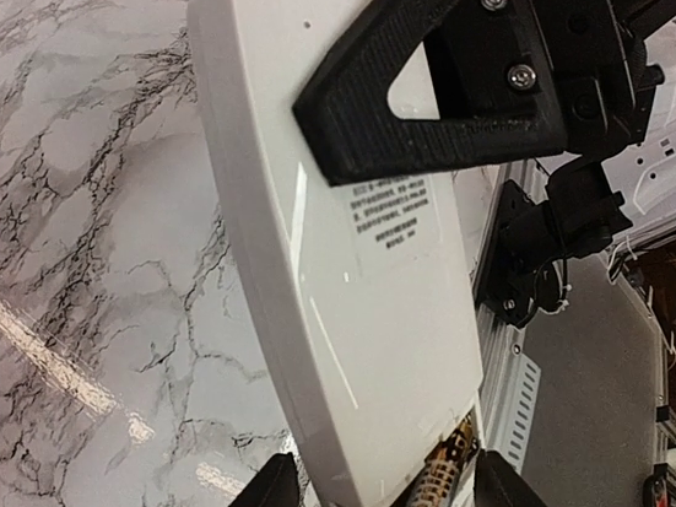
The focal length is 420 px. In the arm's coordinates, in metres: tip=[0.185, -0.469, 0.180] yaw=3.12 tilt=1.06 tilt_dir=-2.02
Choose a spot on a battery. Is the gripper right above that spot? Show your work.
Battery: at (434, 492)
Spot straight below the gripper: (386, 473)
Gap right in the picture: about 0.004 m
Gap up in the picture: about -0.005 m
Picture right, in the arm's axes = (cos(yaw), sin(yaw)) = (cos(3.12), sin(3.12)) = (-1.000, 0.022)
Picture up, in the arm's axes = (-sin(yaw), cos(yaw)) = (-0.022, -1.000)
Move = gap right * picture right + gap up * picture up = 0.004 * (-1.000, 0.022) + (-0.005) * (-0.022, -1.000) = (-0.004, 0.005) m
Target = tip + move = (0.185, -0.469) + (-0.004, 0.005) = (0.181, -0.464) m
Length of the move = sqrt((-0.004)^2 + 0.005^2) = 0.006 m
Lined up (within 0.02 m)? 0.006 < 0.02, so yes
